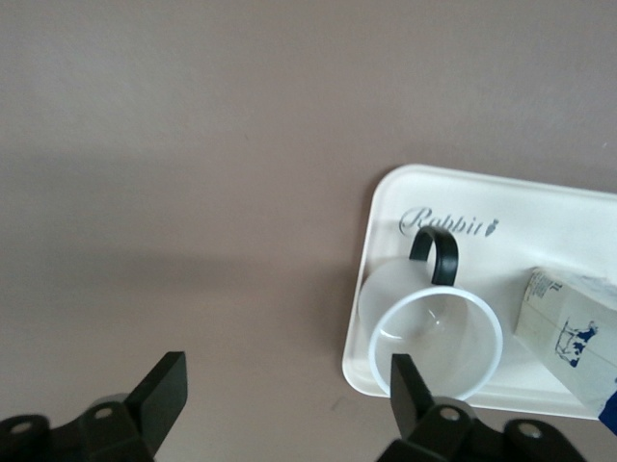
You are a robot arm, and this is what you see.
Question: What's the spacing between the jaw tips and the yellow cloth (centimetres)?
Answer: I can't answer that: there isn't a yellow cloth in the photo.

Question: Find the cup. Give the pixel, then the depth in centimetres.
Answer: <439, 332>, 33.7 cm

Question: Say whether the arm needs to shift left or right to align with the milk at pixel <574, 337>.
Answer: right

